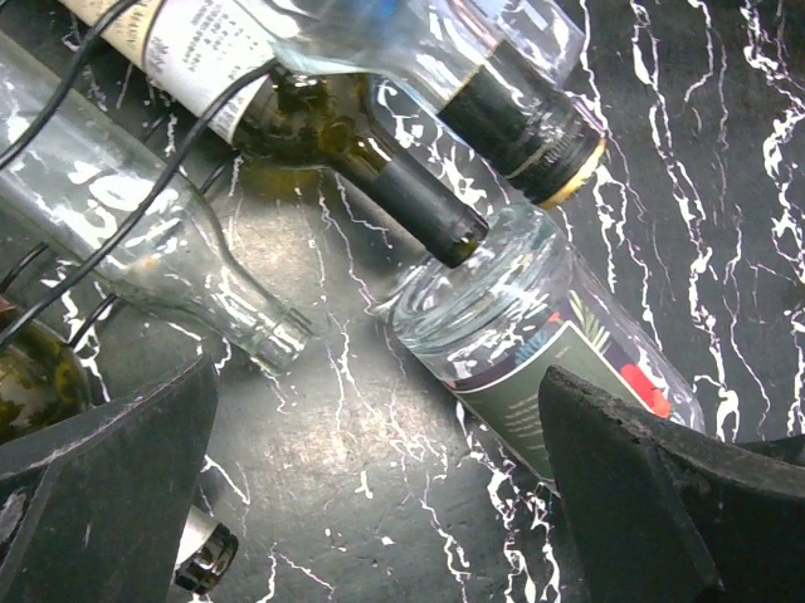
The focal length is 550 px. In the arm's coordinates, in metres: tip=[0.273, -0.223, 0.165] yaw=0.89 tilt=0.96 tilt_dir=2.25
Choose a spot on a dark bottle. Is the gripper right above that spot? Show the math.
Dark bottle: at (308, 126)
Going straight down, the gripper lands at: (294, 352)
Offset right in the picture ~ -0.005 m (as if seen from straight overhead; perspective puts the point's pixel right of the landing spot)
Offset up in the picture ~ 0.097 m
Picture right, in the arm's axes = (cos(yaw), sin(yaw)) = (cos(0.89), sin(0.89)) = (0.629, 0.777)
Picture up, in the arm's axes = (-sin(yaw), cos(yaw)) = (-0.777, 0.629)
Move = offset right * picture right + offset up * picture up = -0.005 * (0.629, 0.777) + 0.097 * (-0.777, 0.629) = (-0.079, 0.057) m
Goal = tip + move = (0.273, -0.223) + (-0.079, 0.057) = (0.194, -0.166) m
Length of the move = sqrt((-0.079)**2 + 0.057**2) = 0.097 m
Lined up (within 0.02 m)? 0.097 >= 0.02, so no
